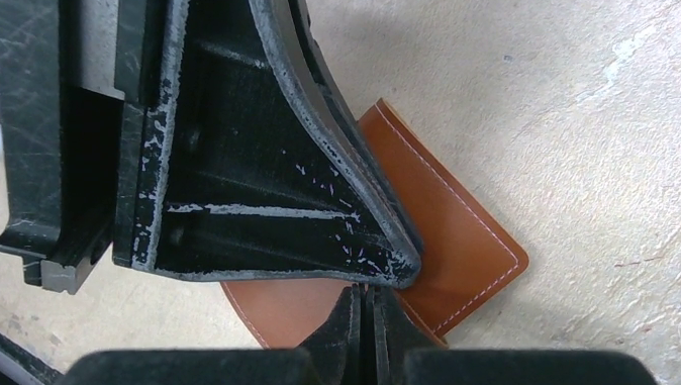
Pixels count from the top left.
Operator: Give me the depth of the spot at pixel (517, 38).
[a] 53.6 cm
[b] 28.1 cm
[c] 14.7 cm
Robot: [c]
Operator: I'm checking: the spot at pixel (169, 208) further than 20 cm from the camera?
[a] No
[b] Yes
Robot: [a]
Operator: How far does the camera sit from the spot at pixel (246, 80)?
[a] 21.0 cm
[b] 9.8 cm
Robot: [b]
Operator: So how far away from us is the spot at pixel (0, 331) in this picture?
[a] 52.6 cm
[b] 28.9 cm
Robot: [b]
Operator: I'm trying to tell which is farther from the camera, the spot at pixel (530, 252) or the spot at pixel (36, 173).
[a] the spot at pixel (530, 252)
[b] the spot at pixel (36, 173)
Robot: [a]
